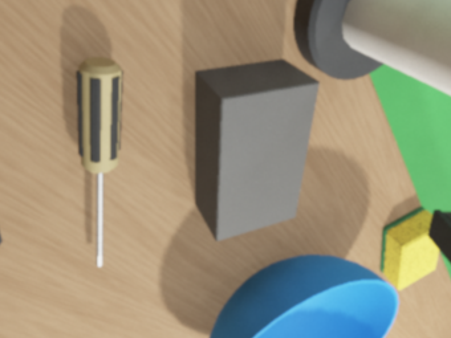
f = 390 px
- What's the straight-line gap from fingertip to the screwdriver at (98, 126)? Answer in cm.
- The gap is 12.8 cm.
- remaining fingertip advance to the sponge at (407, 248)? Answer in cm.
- It's 24.7 cm.
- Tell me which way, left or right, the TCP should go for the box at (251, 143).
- Right.
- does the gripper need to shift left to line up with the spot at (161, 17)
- yes
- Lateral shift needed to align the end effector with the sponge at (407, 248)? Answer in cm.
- 20.4 cm right, more or less.
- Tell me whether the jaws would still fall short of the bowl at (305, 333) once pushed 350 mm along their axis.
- no
